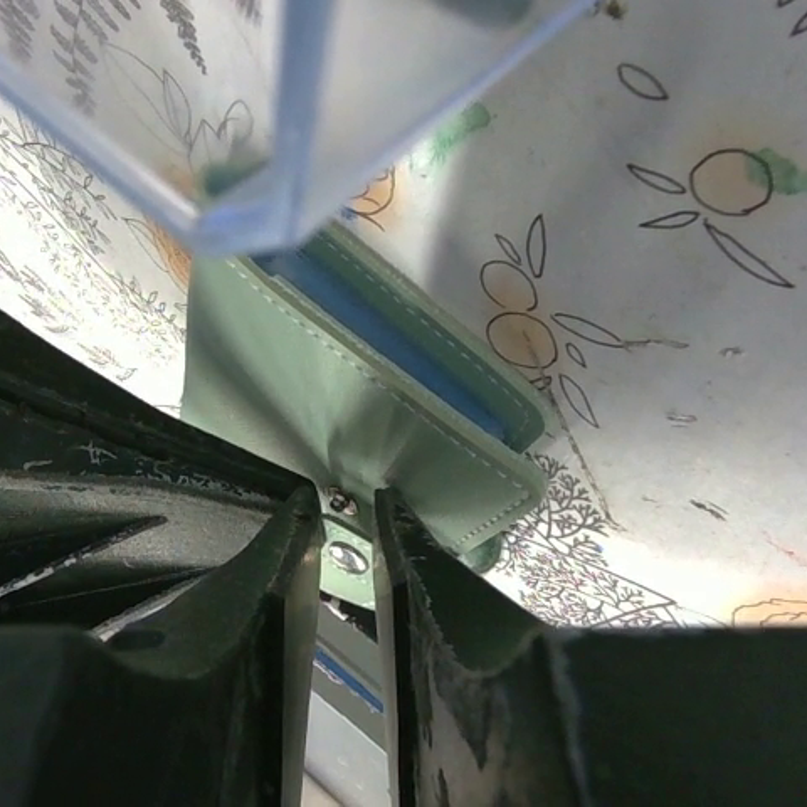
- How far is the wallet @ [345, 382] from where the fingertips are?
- 32mm
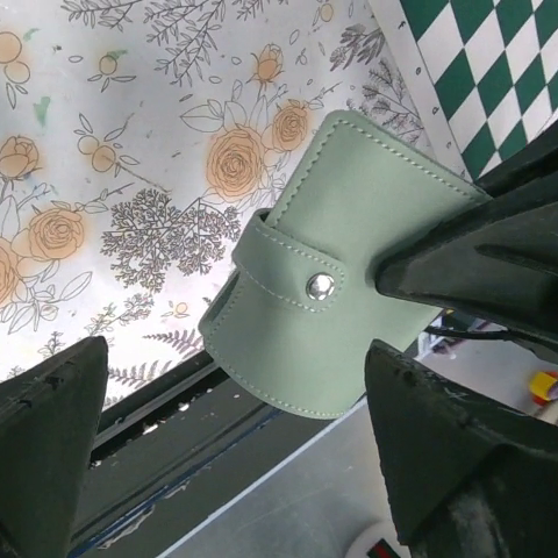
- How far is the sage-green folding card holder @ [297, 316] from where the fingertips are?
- 38mm
